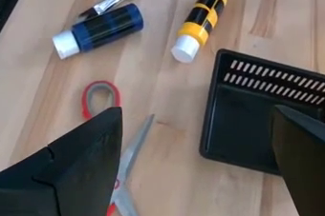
[INFO] the red scissors seen at 128,159 offset from fingertips along pointing direction: 16.2 centimeters
[INFO] wrist cam up-down from the gripper axis to the red scissors seen at 128,159: 13.4 centimeters down
[INFO] side offset from the jaws to the red scissors seen at 128,159: 5.5 centimeters left
